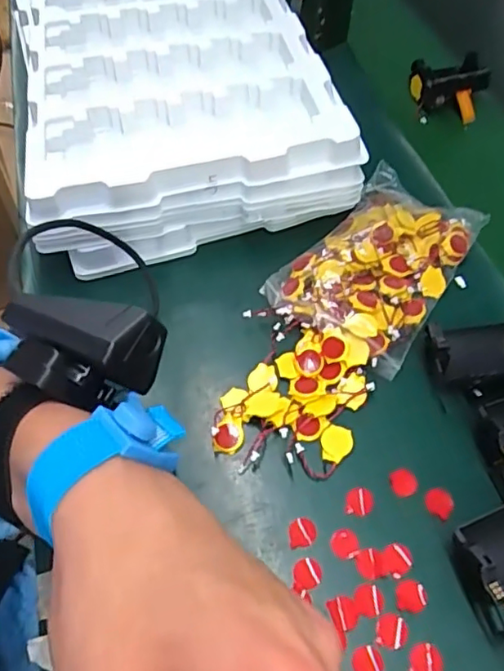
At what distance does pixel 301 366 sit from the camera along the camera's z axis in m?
0.39

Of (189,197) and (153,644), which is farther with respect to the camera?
(189,197)

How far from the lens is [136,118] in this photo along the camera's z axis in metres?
0.45

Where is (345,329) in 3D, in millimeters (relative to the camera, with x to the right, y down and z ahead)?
(64, -5, 393)

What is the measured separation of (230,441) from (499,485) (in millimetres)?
166

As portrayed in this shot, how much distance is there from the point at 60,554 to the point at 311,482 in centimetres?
20.3

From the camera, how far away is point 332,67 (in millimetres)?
596

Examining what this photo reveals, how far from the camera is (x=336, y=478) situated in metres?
0.36

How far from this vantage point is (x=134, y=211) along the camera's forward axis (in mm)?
408

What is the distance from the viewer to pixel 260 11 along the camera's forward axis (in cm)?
52.3

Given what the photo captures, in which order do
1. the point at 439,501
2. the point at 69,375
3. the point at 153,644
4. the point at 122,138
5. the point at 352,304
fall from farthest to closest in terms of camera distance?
the point at 122,138 → the point at 352,304 → the point at 439,501 → the point at 69,375 → the point at 153,644

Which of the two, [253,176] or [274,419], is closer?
[274,419]

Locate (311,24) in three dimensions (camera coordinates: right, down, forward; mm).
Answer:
(60, -314, 557)

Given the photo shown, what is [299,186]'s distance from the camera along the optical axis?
42.1 cm

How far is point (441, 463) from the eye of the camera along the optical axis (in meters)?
0.36

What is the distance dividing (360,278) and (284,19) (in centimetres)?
26.5

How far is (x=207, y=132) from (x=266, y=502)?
0.978ft

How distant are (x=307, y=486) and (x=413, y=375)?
4.18 inches

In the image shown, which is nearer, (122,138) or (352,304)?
(352,304)

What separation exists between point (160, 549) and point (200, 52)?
0.43 meters

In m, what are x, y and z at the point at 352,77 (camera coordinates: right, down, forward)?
(0.109, -0.280, 0.602)

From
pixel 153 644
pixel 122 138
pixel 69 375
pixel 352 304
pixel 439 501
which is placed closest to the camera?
pixel 153 644

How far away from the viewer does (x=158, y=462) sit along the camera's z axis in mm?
213
